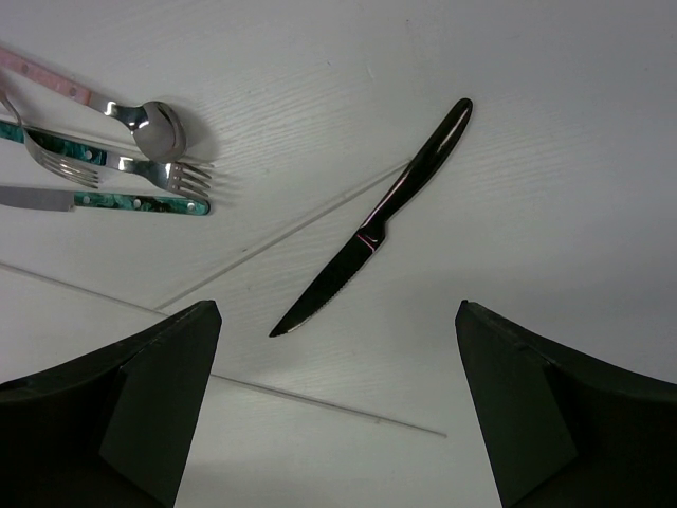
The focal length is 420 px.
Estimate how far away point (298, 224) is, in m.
0.298
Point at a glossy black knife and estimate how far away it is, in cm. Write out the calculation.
Pixel: (367, 238)
Endpoints: (292, 329), (472, 107)
Span in pixels = √((472 − 292)² + (329 − 107)²) = 286 px
True span ≈ 19.9 cm
Distance from the camera = focal length × true span ÷ span in pixels = 420 × 19.9 ÷ 286 = 29.2 cm
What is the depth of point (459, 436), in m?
0.306
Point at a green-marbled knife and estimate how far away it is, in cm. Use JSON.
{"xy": [53, 200], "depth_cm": 33.9}
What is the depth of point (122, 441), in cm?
8.6
